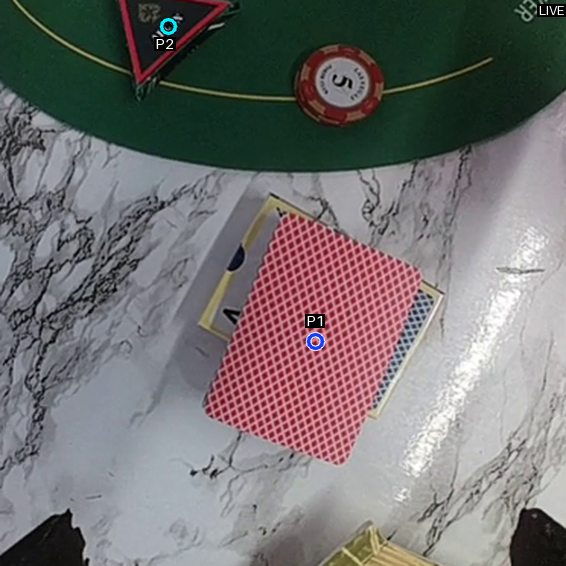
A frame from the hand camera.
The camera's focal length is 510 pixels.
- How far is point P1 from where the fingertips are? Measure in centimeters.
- 11.5 centimetres.
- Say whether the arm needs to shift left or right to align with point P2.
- Left.
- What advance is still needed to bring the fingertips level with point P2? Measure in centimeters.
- 19.5 centimetres.
